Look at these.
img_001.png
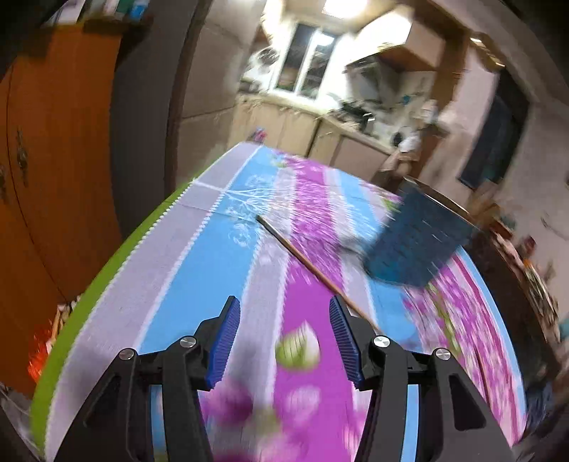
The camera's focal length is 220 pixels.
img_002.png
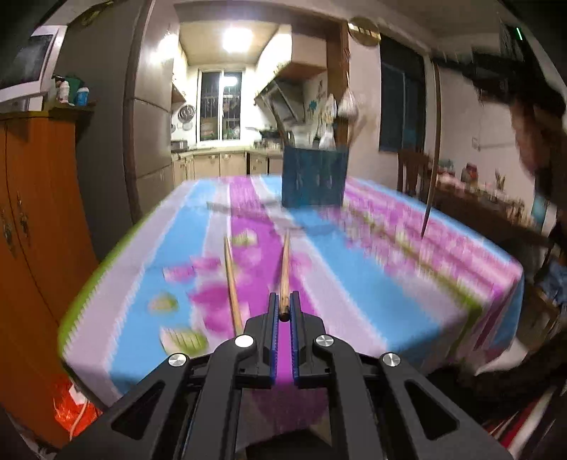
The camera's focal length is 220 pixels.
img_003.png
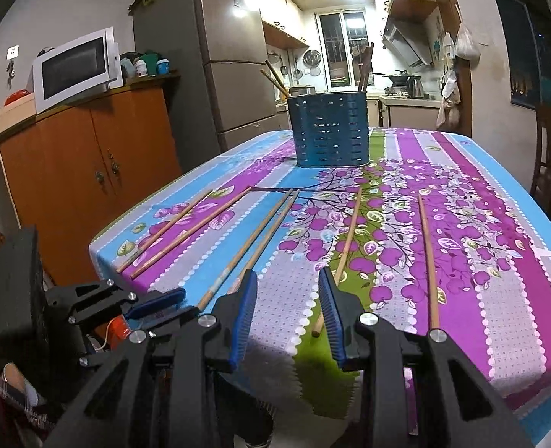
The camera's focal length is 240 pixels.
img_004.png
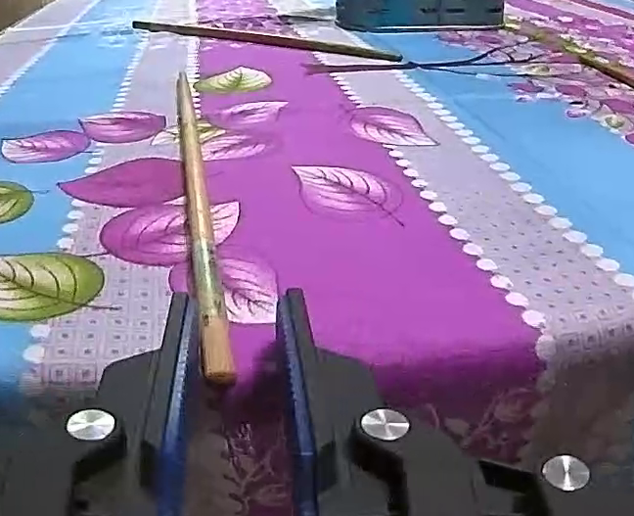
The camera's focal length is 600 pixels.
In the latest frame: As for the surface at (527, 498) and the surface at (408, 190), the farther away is the surface at (408, 190).
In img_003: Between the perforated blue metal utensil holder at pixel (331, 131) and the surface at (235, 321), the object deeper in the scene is the perforated blue metal utensil holder at pixel (331, 131).
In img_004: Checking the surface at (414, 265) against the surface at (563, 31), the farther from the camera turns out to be the surface at (563, 31).
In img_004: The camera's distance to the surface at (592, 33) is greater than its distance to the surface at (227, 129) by 208 millimetres.
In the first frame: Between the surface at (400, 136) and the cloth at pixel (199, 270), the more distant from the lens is the surface at (400, 136).
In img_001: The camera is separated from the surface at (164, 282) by 196 millimetres.
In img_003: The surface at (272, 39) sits 2222 millimetres from the camera.
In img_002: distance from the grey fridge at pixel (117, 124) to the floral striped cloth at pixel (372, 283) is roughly 1012 millimetres
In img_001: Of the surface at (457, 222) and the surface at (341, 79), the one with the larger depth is the surface at (341, 79).
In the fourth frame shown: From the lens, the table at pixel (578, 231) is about 183 millimetres away.
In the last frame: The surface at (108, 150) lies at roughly 234 millimetres from the camera.
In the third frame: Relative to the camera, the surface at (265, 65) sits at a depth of 1228 millimetres.
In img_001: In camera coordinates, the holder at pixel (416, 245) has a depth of 251 millimetres.
